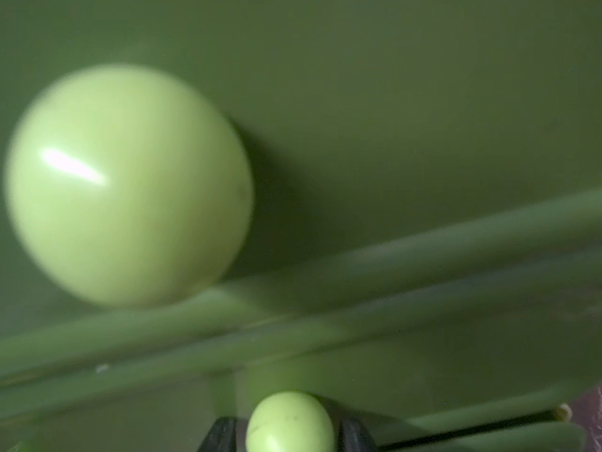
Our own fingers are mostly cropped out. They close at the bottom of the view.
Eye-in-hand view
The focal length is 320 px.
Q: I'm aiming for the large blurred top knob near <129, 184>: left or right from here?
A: left
